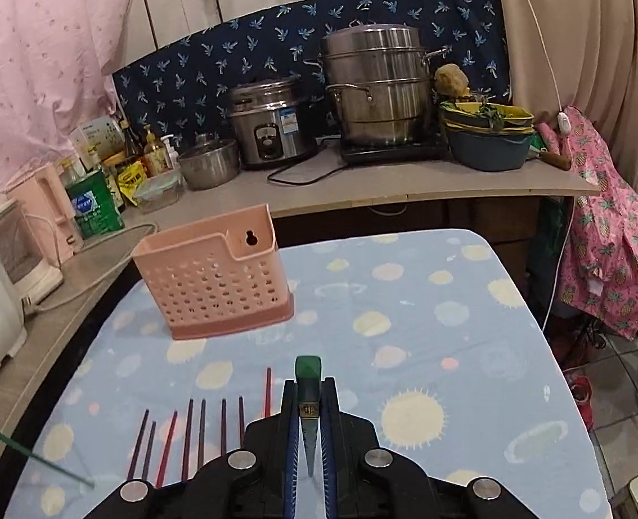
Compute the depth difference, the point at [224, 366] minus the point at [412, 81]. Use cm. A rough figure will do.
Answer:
-36 centimeters
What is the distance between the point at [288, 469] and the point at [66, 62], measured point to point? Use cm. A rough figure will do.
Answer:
135 centimeters
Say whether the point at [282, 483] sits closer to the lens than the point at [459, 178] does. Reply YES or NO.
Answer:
YES
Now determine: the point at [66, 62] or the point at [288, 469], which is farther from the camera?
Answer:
the point at [66, 62]
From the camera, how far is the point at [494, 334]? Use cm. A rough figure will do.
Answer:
37 centimeters
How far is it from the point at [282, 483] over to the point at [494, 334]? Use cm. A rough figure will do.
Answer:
38 centimeters
